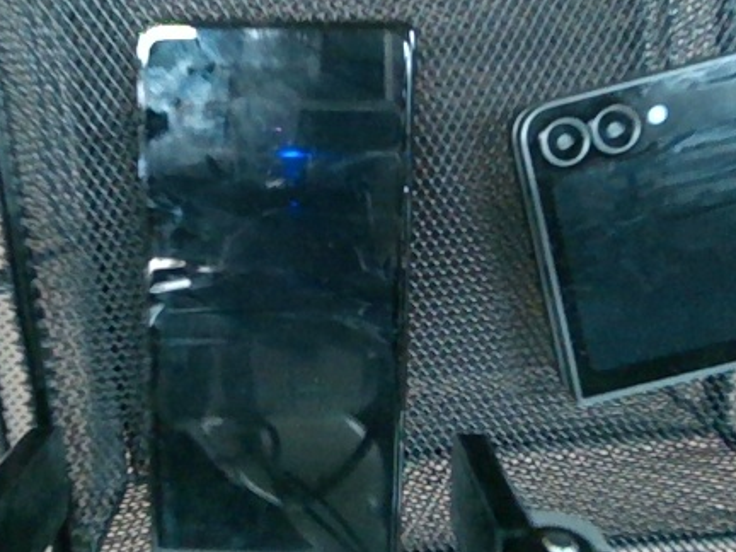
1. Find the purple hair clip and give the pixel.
I don't see any purple hair clip in this image.
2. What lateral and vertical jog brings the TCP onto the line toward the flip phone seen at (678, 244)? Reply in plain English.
Before approaching the flip phone seen at (678, 244), the arm must first move 109 millimetres right and 49 millimetres up.
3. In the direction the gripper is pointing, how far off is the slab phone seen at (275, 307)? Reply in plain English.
The approach-axis offset between the TCP and the slab phone seen at (275, 307) is 14 millimetres.
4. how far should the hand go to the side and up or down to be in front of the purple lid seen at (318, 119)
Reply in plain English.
I don't see any purple lid in this image.
